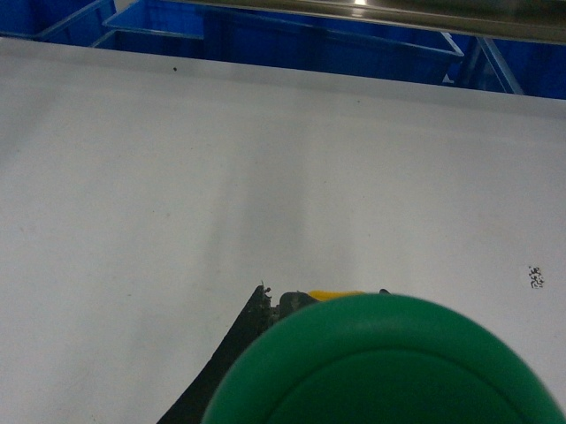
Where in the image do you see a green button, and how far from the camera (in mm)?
(385,366), 56 mm

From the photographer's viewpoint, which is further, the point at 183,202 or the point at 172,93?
the point at 172,93

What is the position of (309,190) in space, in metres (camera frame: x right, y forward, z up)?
(0.018, 0.305, 0.025)

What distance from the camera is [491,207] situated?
308mm

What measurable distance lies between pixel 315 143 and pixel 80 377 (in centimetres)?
25.8

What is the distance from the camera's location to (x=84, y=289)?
24.1 centimetres

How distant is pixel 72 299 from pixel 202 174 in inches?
5.38

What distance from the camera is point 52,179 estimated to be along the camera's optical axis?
0.295 meters

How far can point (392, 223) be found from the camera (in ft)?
0.951

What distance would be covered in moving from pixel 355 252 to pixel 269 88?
213 mm

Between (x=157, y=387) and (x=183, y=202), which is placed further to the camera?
(x=183, y=202)

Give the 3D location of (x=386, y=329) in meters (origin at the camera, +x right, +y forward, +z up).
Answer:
(0.016, 0.059, -0.018)

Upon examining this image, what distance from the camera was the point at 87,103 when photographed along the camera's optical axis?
35.3 centimetres

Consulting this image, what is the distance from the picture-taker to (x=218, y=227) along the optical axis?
0.278m

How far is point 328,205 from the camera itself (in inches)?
11.68

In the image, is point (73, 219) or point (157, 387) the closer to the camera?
point (157, 387)

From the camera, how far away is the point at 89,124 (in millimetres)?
336

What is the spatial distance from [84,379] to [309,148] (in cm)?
24.8
